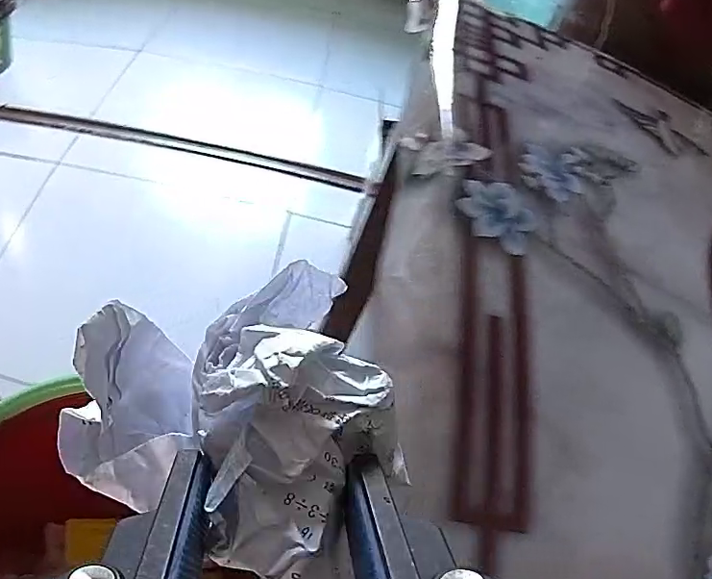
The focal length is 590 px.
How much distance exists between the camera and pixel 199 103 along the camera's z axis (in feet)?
5.28

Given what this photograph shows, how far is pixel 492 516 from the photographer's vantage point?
0.842 feet

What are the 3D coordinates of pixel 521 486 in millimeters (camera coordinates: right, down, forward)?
(83, 94, 270)

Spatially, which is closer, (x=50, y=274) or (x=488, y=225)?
(x=488, y=225)

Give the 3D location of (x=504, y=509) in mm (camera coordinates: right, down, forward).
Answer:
(73, 102, 261)

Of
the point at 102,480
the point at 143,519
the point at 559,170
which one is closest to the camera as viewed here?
the point at 143,519

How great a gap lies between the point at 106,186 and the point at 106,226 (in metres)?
0.14

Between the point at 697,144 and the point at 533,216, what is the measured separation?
1.177 ft

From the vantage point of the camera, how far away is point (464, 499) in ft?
0.85

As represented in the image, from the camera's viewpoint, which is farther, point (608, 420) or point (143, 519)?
point (608, 420)

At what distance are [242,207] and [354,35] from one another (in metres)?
1.07

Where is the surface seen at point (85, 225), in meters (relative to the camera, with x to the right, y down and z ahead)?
(-0.607, -0.151, 1.241)

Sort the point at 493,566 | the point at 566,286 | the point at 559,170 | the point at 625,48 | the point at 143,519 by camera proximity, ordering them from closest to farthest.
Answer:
the point at 143,519 → the point at 493,566 → the point at 566,286 → the point at 559,170 → the point at 625,48

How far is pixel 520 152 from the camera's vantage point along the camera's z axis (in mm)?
451

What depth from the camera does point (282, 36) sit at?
6.470 ft

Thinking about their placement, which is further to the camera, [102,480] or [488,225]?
[488,225]

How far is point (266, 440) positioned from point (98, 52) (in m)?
1.93

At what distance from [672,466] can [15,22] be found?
7.356ft

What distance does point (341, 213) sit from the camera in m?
1.46

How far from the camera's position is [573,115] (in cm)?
52.3

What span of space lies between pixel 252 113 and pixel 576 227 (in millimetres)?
1382

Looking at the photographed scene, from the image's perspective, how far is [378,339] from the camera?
0.33 meters

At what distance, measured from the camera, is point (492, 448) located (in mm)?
279
